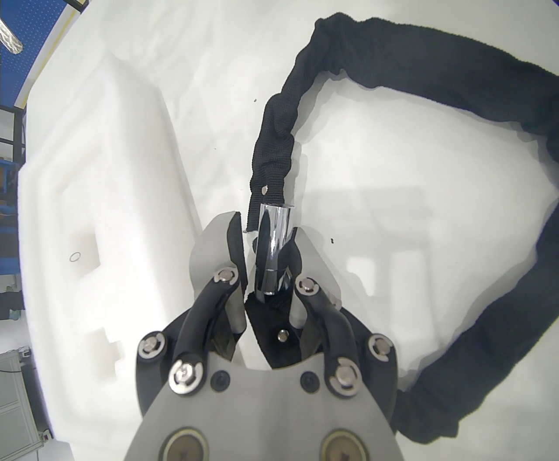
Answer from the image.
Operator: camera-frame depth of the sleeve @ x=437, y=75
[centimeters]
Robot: roughly 9.4 cm
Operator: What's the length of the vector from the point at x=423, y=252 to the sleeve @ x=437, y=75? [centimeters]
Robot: roughly 8.9 cm
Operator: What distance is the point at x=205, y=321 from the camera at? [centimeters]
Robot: roughly 7.3 cm
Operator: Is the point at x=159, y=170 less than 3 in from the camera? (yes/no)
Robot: no
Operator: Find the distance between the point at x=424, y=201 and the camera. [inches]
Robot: roughly 4.3 in
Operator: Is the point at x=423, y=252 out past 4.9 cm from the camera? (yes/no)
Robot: yes
